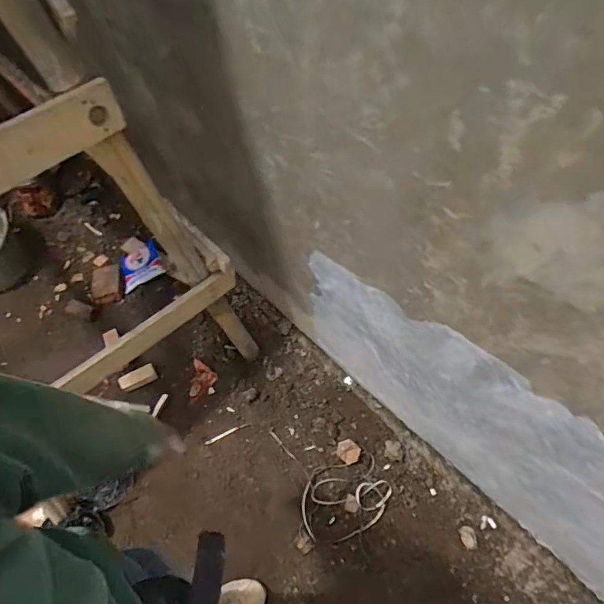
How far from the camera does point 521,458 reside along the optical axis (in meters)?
0.907

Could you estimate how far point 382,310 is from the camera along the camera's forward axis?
946mm

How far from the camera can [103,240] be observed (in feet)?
5.506

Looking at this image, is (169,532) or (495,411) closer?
(495,411)

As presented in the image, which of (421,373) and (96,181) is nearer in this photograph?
(421,373)

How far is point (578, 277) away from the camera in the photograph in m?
0.533

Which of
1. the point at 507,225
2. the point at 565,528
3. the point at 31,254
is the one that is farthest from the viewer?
the point at 31,254

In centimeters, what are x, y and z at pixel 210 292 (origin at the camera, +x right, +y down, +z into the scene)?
(-23.1, -2.4, 110.9)

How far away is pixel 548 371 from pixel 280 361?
0.893 m

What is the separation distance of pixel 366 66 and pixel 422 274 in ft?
1.121

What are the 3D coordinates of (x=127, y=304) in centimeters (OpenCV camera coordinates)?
(-61.8, 1.0, 156.9)

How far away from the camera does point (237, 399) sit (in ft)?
4.560

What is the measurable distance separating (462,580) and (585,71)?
121.7 centimetres

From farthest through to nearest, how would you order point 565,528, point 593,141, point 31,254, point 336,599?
point 31,254 > point 336,599 > point 565,528 > point 593,141

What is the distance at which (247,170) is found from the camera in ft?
3.263

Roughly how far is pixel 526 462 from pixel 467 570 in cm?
45.8

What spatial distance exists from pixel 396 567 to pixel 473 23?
4.061 ft

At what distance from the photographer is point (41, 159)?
66.8cm

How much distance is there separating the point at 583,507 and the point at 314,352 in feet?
2.655

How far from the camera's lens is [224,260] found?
1.080 m

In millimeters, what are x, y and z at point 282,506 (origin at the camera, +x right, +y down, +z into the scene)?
(-54, 582, 1250)

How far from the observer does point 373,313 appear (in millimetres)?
981

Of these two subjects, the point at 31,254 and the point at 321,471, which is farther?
the point at 31,254
